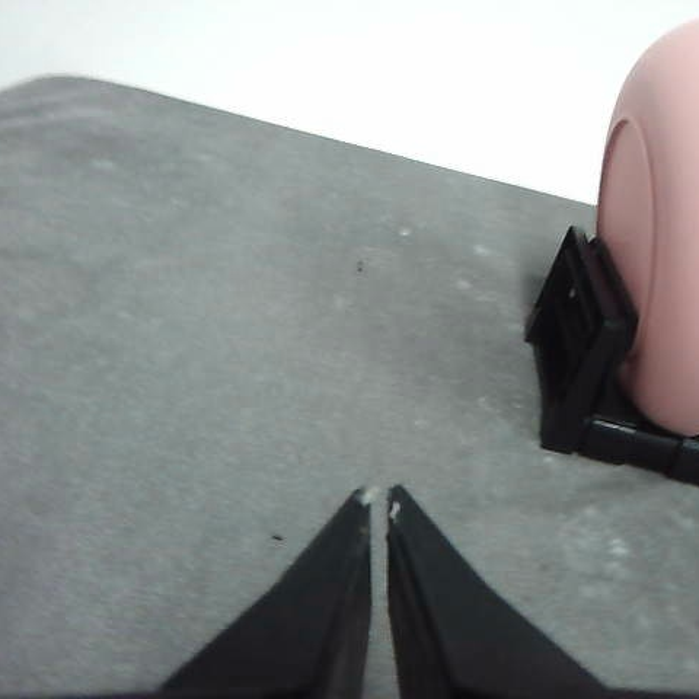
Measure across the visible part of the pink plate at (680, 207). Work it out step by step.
Physical size ≈ 18.0 cm
Edge pixels: (675, 30), (684, 435)
Size in the image = √((684 - 675)² + (435 - 30)²) = 405 px
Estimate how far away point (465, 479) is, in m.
0.308
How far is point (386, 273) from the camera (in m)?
0.468
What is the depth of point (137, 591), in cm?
22.4
